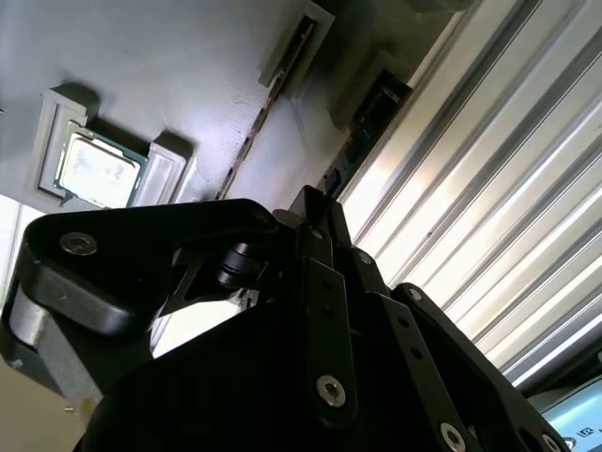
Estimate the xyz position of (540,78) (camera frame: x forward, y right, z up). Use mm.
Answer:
(174, 114, 69)

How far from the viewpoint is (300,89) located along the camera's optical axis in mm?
170

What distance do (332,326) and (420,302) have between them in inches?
1.82

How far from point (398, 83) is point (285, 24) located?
0.060 m

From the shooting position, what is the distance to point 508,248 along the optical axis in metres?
0.222

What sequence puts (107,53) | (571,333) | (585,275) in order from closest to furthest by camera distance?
(107,53) < (585,275) < (571,333)

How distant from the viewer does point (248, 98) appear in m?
0.172

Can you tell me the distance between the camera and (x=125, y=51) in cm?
16.1

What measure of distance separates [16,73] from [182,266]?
14.4 cm

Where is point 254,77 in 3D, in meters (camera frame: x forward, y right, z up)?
(0.167, -0.021, 0.066)

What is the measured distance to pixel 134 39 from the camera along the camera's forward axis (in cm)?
15.9

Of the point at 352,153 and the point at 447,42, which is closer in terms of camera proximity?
the point at 352,153

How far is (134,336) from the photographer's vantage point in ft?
0.231

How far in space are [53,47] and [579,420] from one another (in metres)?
0.365

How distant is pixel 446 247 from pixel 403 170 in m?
0.058

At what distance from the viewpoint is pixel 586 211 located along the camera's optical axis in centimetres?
21.0

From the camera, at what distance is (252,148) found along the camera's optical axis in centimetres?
18.3

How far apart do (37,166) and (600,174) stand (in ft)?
0.948

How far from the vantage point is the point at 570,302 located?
243 millimetres

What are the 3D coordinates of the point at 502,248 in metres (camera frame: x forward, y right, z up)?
(0.222, 0.122, -0.014)

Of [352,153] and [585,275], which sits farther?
[585,275]

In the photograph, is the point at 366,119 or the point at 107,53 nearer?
the point at 366,119

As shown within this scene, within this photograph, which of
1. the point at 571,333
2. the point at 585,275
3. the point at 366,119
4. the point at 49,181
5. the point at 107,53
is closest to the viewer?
the point at 366,119
